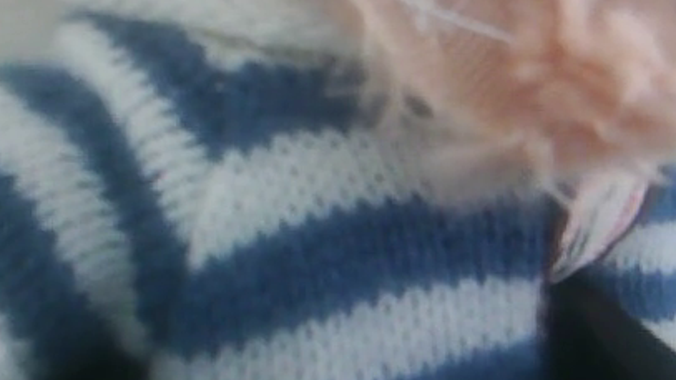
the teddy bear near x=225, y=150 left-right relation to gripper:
Left.
